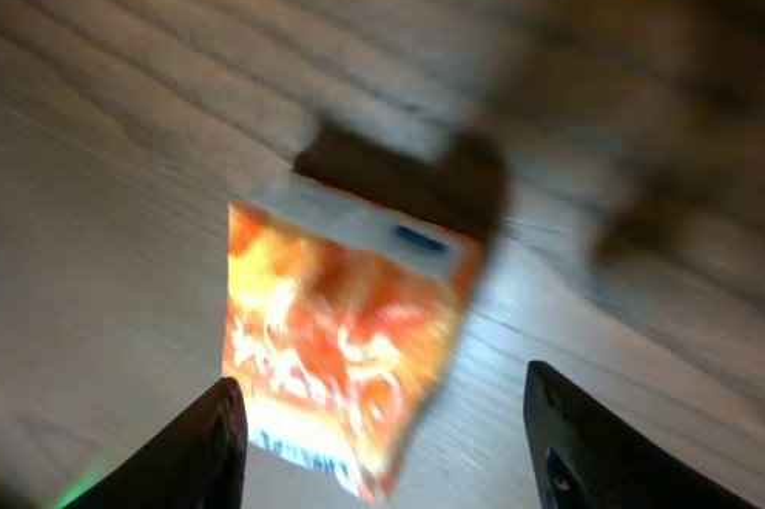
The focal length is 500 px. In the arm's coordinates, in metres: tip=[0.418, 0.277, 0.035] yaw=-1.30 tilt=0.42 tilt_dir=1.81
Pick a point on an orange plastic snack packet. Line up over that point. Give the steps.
Orange plastic snack packet: pixel (352, 276)
Spot straight below the gripper: (394, 373)
Gap right in the image ≈ -0.010 m
Gap up in the image ≈ 0.020 m
Image right, in the arm's axes = (cos(yaw), sin(yaw)) = (cos(-1.30), sin(-1.30)) = (0.267, -0.964)
Image up, in the arm's axes = (-sin(yaw), cos(yaw)) = (0.964, 0.267)
Move = gap right × image right + gap up × image up = -0.010 × (0.267, -0.964) + 0.020 × (0.964, 0.267) = (0.017, 0.015) m
New position = tip + move = (0.418, 0.277) + (0.017, 0.015) = (0.435, 0.292) m
Length of the move = √(0.017² + 0.015²) = 0.023 m
Lined up before moving (within 0.02 m)? 0.023 ≥ 0.02, so no
